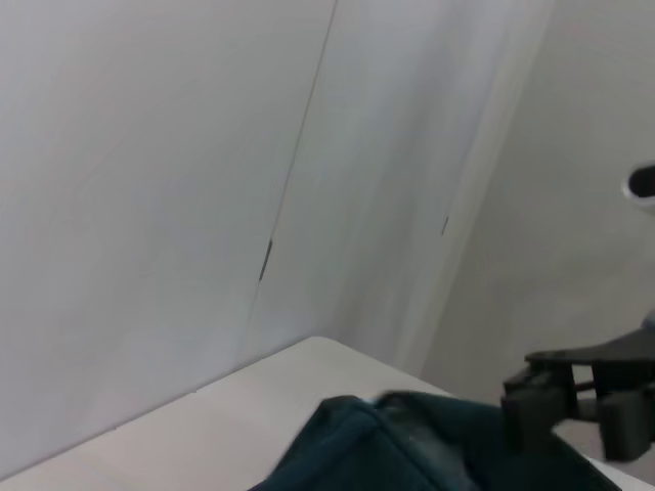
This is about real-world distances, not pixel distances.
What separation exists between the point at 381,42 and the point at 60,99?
42.8cm

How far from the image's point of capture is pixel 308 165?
2.076 ft

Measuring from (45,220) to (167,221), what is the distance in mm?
110

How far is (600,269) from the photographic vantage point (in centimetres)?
161.1

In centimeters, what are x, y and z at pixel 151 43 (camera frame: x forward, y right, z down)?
(38.4, -10.3, -12.6)

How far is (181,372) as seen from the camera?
558 mm

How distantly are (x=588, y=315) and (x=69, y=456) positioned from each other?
146.6 centimetres

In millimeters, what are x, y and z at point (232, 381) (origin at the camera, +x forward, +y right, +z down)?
(640, -90, 136)

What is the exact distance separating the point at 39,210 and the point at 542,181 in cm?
150.0

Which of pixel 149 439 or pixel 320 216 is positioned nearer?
pixel 149 439

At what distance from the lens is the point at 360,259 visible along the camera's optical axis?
89.5 cm

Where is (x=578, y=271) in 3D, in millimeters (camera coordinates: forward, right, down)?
(1632, 670, 60)

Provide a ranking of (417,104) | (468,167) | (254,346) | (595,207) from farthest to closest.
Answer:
(595,207), (468,167), (417,104), (254,346)

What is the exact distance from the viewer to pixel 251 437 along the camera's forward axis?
55.5 cm

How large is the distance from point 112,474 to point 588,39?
1.55 metres

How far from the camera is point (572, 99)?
160.4cm

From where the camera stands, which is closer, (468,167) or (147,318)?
(147,318)

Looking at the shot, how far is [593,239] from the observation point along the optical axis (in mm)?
1612

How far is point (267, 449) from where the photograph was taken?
0.55 m

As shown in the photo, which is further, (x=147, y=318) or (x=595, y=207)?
(x=595, y=207)

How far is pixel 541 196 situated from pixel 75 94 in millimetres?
1491

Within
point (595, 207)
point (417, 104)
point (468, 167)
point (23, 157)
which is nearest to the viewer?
point (23, 157)

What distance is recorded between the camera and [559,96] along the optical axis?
1616 millimetres
